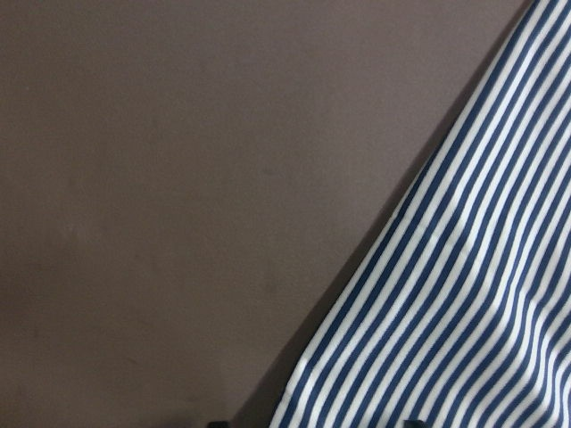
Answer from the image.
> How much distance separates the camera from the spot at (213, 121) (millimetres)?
It's 161 millimetres away.
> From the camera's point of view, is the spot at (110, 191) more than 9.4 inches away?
no
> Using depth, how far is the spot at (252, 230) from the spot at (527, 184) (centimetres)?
I get 11.3 centimetres.
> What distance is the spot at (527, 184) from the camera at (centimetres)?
Around 16.9 centimetres.
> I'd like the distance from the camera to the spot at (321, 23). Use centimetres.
It's roughly 16.5 centimetres from the lens.
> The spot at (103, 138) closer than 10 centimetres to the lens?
no
